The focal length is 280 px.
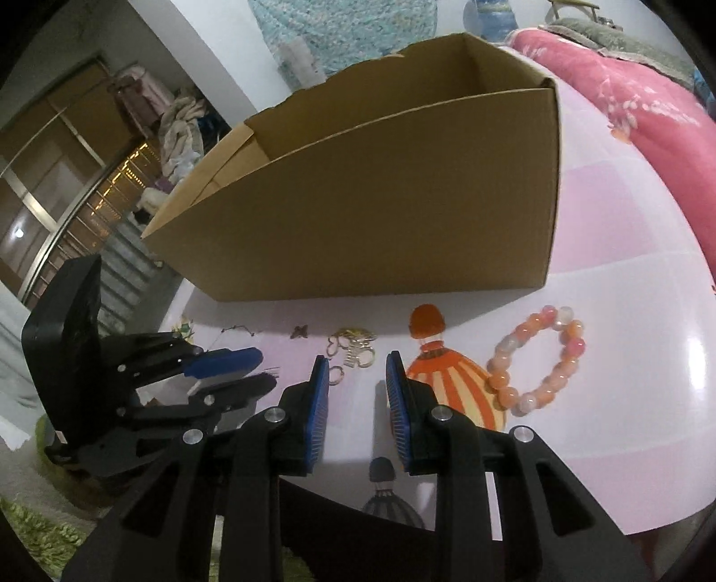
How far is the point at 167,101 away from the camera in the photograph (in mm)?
1415

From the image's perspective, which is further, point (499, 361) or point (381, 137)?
point (499, 361)

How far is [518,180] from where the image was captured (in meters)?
0.08

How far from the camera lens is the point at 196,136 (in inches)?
57.33

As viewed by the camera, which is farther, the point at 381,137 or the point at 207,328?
the point at 207,328

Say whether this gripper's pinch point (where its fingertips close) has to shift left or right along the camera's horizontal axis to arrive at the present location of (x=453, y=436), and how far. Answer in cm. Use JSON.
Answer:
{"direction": "right", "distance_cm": 2.7}

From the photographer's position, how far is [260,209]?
0.12 meters

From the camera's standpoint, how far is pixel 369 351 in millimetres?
163

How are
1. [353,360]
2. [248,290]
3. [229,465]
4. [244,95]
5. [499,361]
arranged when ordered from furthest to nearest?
[244,95]
[248,290]
[353,360]
[499,361]
[229,465]

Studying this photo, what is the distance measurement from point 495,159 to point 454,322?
0.309 ft

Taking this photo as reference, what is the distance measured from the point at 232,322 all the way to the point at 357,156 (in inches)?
8.19

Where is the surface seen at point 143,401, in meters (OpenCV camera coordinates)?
(-0.259, 0.129, 0.246)

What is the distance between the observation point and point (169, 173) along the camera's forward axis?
1.43m

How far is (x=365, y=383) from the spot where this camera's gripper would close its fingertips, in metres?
0.03

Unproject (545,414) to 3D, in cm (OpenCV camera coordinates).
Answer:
(8.9, 5.5, 9.7)

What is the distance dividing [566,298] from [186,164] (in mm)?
1905

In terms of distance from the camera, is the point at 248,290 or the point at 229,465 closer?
the point at 229,465

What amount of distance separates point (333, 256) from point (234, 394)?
105 mm

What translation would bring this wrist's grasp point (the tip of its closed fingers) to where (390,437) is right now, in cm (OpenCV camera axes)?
(1.8, 3.7, 0.0)

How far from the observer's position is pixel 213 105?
1.32 m

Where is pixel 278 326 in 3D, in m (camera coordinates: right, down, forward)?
(-0.060, 0.024, 0.211)

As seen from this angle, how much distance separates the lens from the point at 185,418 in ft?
0.39

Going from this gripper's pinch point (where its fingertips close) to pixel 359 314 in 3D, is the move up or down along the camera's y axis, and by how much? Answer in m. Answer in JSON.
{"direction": "up", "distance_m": 0.024}

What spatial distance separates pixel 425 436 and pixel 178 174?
1897mm

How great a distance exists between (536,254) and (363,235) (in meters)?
0.09

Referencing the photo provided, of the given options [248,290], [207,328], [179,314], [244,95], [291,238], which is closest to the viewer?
[291,238]

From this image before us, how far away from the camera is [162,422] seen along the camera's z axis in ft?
0.37
